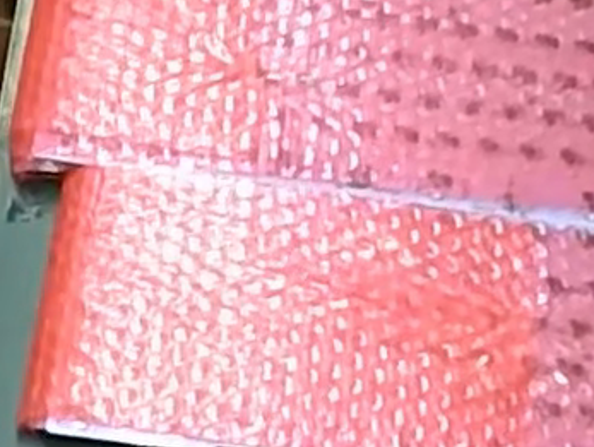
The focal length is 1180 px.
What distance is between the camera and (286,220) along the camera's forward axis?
51.6 centimetres

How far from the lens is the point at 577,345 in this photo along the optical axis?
515 millimetres

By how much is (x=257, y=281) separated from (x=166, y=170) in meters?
0.066

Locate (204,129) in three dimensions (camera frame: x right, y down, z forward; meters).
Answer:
(-0.041, -0.042, 0.528)

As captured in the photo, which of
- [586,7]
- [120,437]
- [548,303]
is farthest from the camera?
[586,7]

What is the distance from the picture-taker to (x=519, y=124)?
555 millimetres

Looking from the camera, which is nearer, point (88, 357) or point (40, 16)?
point (88, 357)

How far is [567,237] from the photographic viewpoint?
53.2 cm

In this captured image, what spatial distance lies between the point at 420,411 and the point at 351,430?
0.095ft

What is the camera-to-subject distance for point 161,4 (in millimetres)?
543

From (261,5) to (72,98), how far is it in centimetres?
9.8

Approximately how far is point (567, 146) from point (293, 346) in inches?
6.48

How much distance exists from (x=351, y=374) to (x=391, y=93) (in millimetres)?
138

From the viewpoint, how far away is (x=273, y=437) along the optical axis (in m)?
0.474

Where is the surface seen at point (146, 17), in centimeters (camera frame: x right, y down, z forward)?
(-6.9, -9.4, 54.0)

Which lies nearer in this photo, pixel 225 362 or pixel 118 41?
pixel 225 362

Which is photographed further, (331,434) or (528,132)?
(528,132)

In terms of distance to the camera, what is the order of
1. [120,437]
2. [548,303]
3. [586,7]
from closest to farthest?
[120,437] → [548,303] → [586,7]

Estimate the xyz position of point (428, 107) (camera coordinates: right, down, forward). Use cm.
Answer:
(5.9, -5.3, 55.0)

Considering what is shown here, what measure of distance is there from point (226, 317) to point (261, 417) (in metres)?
0.045

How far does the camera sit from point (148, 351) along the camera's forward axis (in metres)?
0.479

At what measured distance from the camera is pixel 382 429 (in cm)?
48.0

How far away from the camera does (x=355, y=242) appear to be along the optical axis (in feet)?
1.684
